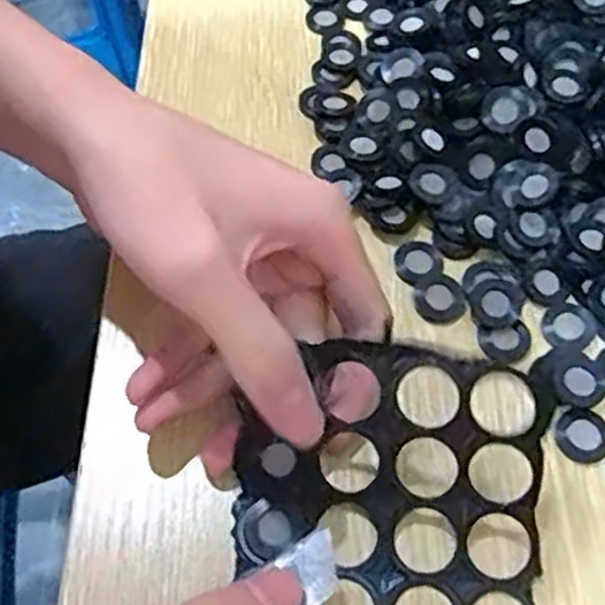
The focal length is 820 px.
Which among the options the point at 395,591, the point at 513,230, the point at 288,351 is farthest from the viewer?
the point at 513,230

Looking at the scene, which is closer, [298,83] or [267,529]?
[267,529]

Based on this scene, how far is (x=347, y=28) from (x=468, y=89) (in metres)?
0.081

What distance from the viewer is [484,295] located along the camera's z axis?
0.996ft

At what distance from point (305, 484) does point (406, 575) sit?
4.1 centimetres

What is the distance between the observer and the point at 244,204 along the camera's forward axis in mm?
249

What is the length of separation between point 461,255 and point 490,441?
0.087m

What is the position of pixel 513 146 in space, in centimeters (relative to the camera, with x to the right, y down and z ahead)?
(8.5, -6.3, 32.6)

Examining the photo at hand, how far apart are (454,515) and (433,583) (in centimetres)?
2.1

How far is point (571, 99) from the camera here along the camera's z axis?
1.075 ft

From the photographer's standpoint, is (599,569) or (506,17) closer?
(599,569)

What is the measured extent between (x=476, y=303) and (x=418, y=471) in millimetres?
67

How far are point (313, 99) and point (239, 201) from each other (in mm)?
123

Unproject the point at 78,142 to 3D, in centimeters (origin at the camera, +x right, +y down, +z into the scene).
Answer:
(-6.8, -4.9, 24.5)

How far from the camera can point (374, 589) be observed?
0.844 feet

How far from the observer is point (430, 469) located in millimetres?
275

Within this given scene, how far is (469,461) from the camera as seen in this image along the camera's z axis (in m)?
0.258

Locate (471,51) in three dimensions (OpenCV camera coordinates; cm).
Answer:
(7.2, -10.7, 34.2)

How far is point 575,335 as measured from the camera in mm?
302

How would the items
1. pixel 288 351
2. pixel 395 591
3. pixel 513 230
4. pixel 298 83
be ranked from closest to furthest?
1. pixel 288 351
2. pixel 395 591
3. pixel 513 230
4. pixel 298 83

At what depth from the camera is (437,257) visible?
1.036 ft

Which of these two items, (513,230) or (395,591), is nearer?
(395,591)

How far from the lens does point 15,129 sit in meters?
0.270
